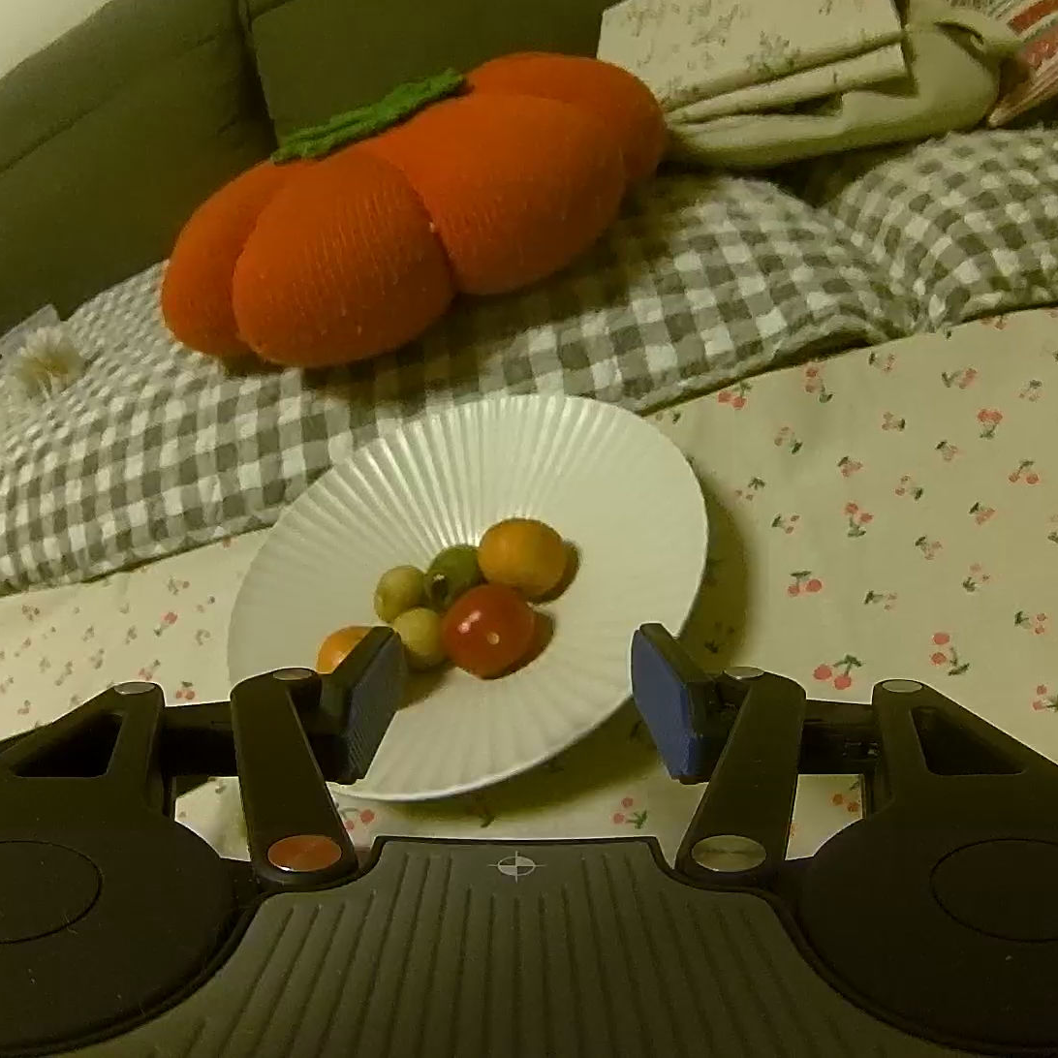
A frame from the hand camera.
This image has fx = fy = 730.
gripper aperture needed for the red tomato at (487, 627)? Reply in plain English.
The red tomato at (487, 627) measures 3.7 centimetres across.
I need the actual distance from the green fruit at (455, 570) to the red tomato at (487, 627), not the on-screen one. Reply in plain English.
Measured in 3D, the distance from the green fruit at (455, 570) to the red tomato at (487, 627) is 3.8 centimetres.
